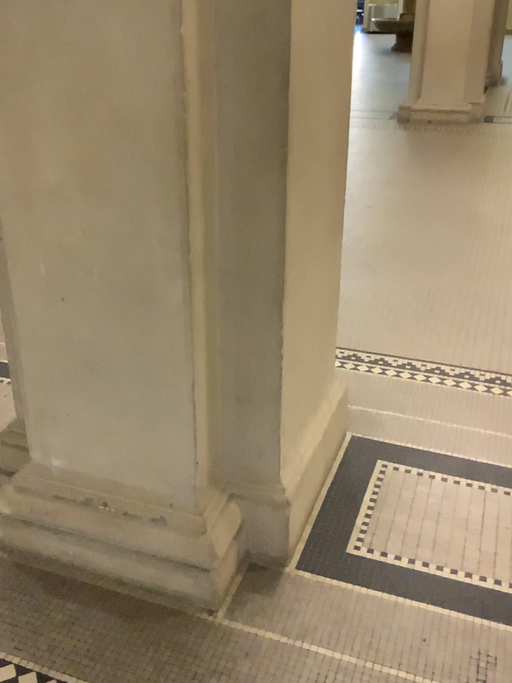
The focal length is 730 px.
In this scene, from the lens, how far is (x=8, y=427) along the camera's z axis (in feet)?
8.86

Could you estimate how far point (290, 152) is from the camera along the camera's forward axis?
168 cm

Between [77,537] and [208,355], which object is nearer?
[208,355]

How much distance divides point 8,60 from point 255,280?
783 millimetres

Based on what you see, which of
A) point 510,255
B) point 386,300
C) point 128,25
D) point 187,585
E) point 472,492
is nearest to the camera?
point 128,25

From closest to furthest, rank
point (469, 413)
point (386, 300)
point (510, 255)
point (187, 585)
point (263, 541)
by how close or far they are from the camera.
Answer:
1. point (187, 585)
2. point (263, 541)
3. point (469, 413)
4. point (386, 300)
5. point (510, 255)

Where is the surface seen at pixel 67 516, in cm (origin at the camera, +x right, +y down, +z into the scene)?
(-54, 50, 208)

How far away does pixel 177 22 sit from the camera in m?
1.47

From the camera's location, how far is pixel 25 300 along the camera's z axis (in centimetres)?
189

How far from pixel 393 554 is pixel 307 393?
0.54 meters

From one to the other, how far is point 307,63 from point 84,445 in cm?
117

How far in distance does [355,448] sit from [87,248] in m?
1.34

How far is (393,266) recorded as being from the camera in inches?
173

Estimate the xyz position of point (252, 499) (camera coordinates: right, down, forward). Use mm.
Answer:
(-10, 453, 2108)

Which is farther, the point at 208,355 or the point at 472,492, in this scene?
the point at 472,492

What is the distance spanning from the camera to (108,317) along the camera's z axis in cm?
183

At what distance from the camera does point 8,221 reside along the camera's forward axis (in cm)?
182

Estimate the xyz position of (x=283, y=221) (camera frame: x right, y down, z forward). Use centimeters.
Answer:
(7, -29, 176)

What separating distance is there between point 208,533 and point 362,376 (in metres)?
1.40

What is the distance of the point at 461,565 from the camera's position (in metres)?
2.14

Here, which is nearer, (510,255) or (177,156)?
(177,156)

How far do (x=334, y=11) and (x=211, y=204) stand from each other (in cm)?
65

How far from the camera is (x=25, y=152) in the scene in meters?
1.71
